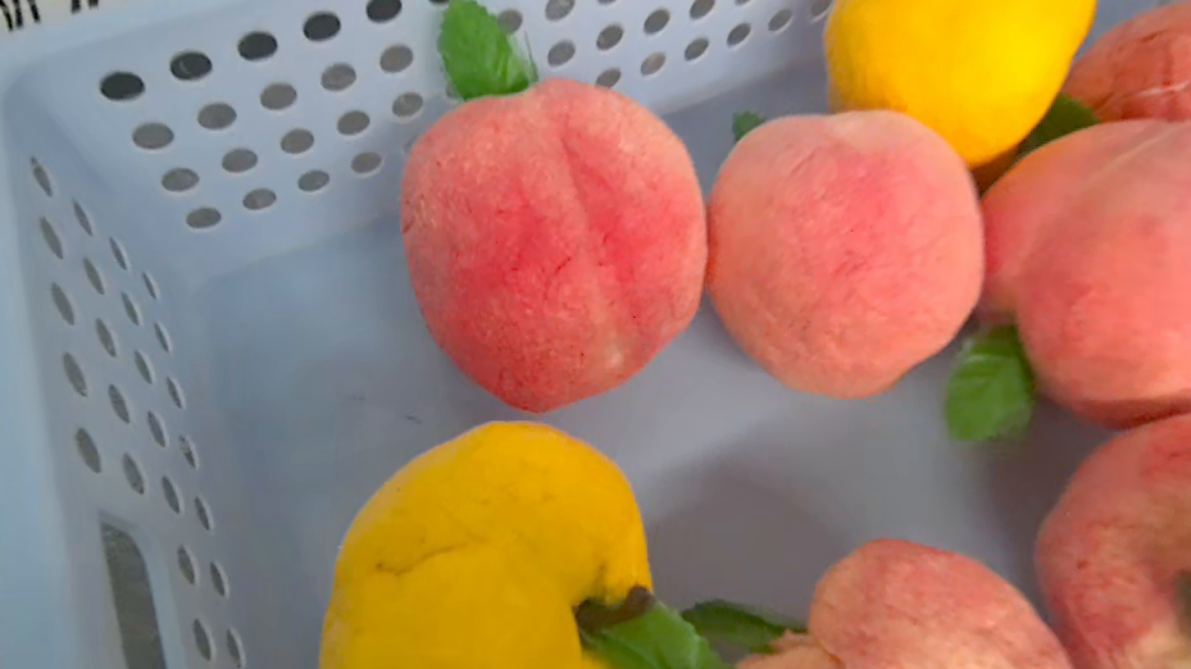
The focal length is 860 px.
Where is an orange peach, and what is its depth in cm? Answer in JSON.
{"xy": [846, 203], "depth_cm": 18.1}
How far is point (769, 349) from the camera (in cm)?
20.3
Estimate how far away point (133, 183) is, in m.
0.208
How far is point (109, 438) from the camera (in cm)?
16.3
